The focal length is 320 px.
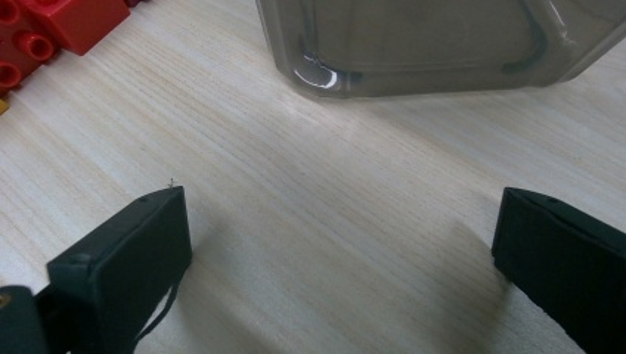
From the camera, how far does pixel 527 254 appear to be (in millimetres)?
74

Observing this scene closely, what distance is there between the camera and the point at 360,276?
0.307 feet

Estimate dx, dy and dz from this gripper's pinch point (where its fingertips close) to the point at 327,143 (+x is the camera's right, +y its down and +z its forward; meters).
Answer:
(-0.004, -0.018, 0.002)

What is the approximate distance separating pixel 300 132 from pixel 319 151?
0.01m

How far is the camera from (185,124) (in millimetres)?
118

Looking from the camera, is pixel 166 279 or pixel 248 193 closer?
pixel 166 279

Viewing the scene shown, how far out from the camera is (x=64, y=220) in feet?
0.33

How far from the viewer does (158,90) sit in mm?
125

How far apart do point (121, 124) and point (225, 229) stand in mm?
59

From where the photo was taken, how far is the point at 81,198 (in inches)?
4.11

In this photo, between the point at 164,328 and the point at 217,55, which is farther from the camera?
the point at 217,55

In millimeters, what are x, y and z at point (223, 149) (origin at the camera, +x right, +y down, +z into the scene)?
(-31, -10, 113)

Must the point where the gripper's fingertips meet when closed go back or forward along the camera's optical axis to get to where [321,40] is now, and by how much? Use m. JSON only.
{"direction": "forward", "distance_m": 0.020}

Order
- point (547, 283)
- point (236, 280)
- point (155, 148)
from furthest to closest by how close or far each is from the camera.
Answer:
1. point (155, 148)
2. point (236, 280)
3. point (547, 283)

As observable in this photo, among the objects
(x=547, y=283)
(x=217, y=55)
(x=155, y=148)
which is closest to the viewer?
(x=547, y=283)

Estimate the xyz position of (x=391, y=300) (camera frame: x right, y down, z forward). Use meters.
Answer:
(0.023, 0.035, 0.091)

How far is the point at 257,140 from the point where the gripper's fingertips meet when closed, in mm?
34

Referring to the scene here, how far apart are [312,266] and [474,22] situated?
12.9 cm

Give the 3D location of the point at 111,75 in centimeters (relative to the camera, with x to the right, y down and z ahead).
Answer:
(-8.1, -4.1, 12.9)

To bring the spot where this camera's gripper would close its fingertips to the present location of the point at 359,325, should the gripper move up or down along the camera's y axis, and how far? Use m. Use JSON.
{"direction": "down", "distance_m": 0.034}

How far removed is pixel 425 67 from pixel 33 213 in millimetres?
149

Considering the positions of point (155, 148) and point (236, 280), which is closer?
point (236, 280)

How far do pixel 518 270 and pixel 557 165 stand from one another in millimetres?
56

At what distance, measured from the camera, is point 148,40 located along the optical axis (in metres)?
0.14

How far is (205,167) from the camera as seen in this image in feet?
0.36

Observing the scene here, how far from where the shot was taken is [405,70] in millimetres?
129

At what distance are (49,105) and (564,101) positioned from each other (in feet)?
0.65
